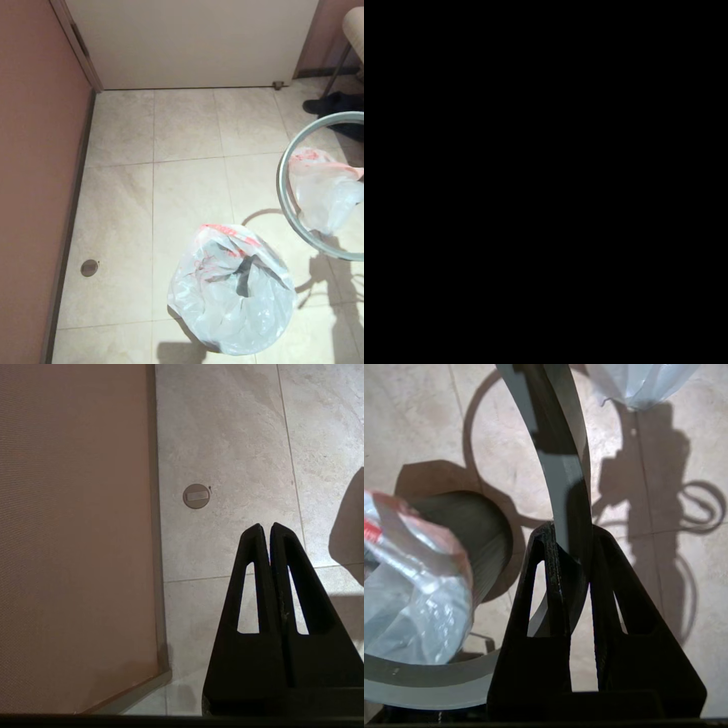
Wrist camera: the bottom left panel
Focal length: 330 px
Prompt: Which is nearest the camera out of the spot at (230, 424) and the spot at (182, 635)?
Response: The spot at (182, 635).

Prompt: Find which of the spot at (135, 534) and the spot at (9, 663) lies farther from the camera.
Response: The spot at (135, 534).

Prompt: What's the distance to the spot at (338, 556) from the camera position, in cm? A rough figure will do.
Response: 65 centimetres.

